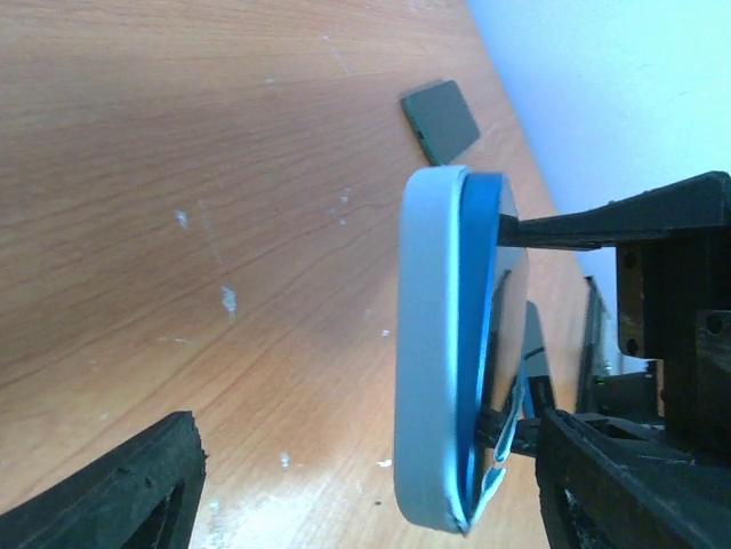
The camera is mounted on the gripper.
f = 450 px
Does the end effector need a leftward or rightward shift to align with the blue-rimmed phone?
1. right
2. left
1
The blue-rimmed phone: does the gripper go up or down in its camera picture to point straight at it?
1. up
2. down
1
